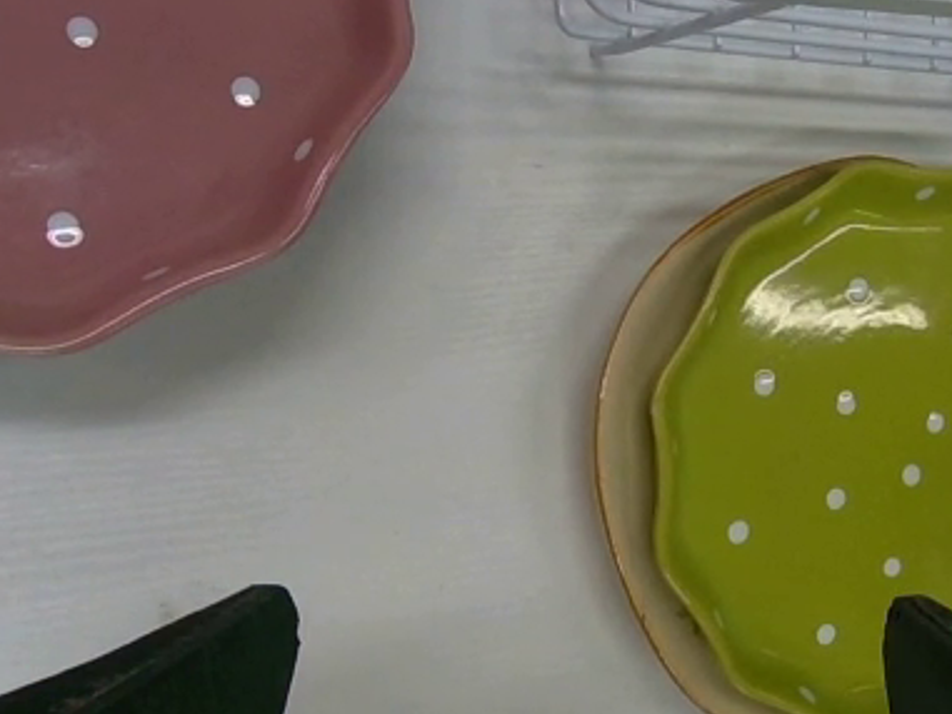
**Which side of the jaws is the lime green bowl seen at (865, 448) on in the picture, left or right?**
right

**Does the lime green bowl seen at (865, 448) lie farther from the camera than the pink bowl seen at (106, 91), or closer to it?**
farther

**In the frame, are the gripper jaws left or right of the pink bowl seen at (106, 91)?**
right

